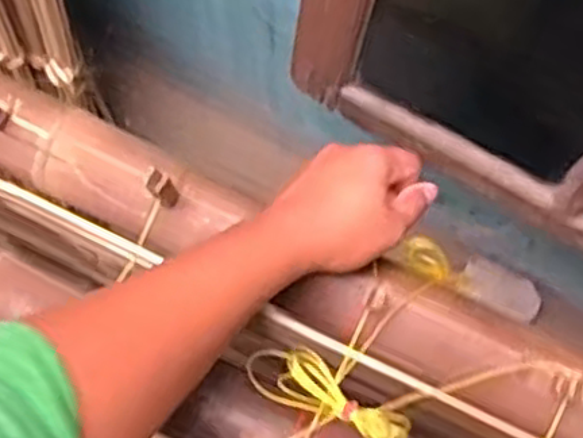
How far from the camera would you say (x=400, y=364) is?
596mm

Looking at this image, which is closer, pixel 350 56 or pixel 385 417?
pixel 385 417

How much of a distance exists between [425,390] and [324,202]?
14.0 centimetres

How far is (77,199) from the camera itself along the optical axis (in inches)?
25.50

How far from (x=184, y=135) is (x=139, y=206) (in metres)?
0.96

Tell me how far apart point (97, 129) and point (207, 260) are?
175 mm

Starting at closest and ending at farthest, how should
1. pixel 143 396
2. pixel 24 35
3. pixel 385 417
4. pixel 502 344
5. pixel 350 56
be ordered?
pixel 143 396 → pixel 385 417 → pixel 502 344 → pixel 350 56 → pixel 24 35

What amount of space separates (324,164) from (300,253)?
0.283ft

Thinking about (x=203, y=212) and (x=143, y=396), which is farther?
(x=203, y=212)

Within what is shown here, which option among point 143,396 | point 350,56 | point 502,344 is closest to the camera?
point 143,396

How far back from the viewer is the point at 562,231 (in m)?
0.85

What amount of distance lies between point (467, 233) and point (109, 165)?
3.021ft

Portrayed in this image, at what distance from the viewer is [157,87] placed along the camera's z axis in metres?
1.51

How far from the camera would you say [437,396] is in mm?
561

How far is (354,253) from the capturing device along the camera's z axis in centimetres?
56.0

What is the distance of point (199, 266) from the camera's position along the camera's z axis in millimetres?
484

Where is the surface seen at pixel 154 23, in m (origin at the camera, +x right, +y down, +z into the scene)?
(-0.217, -0.306, 1.391)

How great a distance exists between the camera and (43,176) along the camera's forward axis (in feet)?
2.11

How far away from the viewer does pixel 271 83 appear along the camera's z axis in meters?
1.39

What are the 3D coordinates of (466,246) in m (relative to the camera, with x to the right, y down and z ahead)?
(0.289, 0.048, 1.455)

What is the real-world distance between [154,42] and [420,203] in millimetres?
922

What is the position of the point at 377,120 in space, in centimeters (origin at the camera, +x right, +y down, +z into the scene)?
(8.4, -9.6, 87.8)
